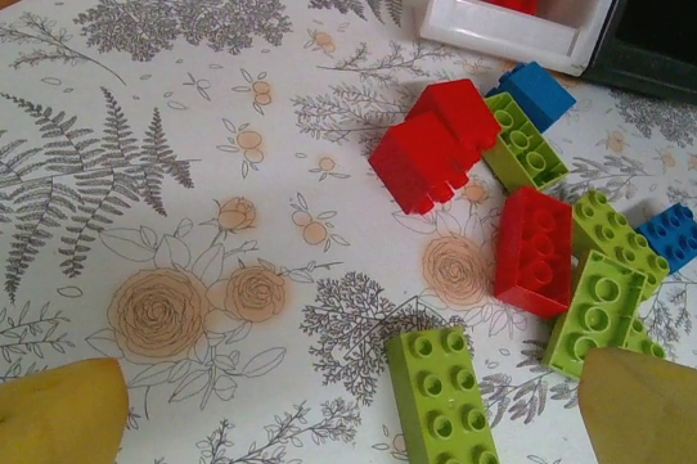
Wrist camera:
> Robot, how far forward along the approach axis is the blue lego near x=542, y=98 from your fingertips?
Approx. 9.2 inches
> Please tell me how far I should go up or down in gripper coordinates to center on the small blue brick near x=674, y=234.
3.2 inches down
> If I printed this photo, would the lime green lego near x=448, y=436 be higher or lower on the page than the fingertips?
Lower
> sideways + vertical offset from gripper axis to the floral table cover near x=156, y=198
3.5 inches left, 1.2 inches down
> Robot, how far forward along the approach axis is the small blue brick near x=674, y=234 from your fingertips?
Approx. 7.6 inches
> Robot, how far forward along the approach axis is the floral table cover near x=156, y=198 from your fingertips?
Approx. 5.5 inches
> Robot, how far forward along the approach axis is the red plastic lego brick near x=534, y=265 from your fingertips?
Approx. 5.8 inches
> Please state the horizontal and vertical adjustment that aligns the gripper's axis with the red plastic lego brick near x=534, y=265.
3.8 inches right, 2.8 inches down
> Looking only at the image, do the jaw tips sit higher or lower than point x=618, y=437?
Higher
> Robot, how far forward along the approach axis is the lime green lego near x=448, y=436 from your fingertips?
Approx. 2.6 inches
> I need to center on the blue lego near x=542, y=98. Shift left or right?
Right
